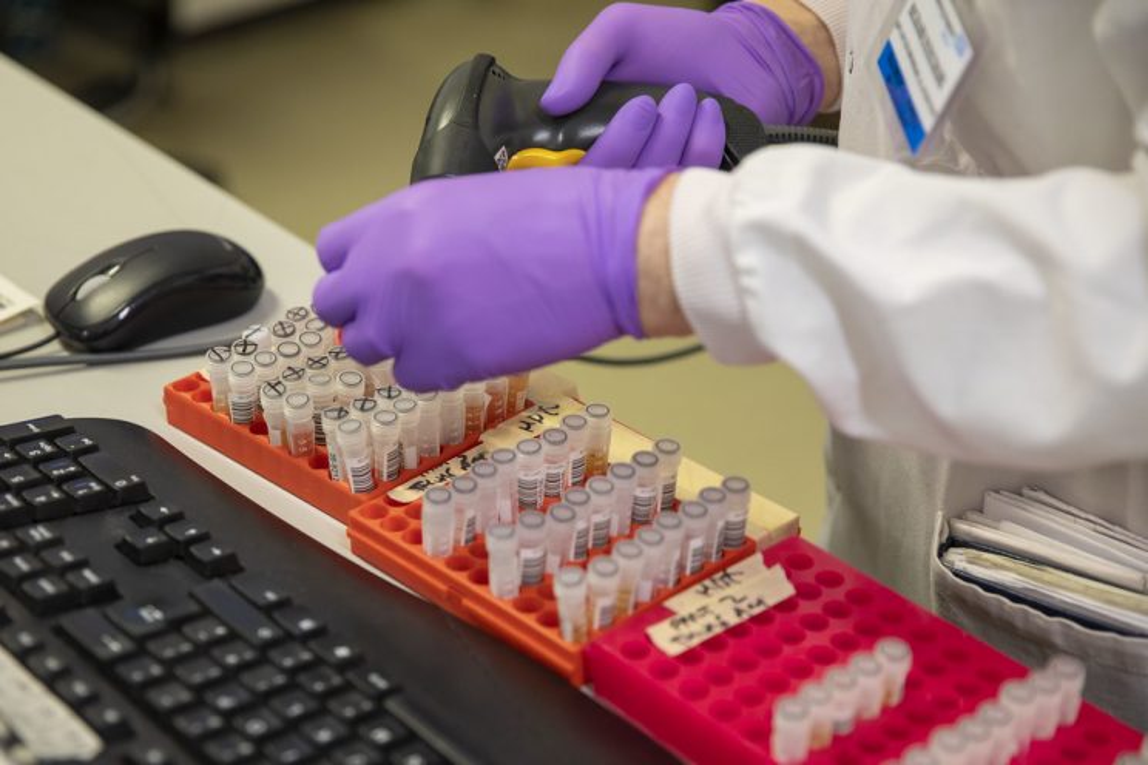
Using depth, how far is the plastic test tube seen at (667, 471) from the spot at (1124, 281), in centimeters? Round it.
21 cm.

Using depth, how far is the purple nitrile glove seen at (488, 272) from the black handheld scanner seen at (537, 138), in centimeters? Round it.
17 cm.

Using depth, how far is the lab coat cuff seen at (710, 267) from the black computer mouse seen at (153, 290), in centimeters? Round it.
34 cm.

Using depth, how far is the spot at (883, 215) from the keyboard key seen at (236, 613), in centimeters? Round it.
28 cm.

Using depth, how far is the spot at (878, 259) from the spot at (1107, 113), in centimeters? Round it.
16 cm.

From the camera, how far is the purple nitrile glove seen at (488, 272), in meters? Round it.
0.88 m.

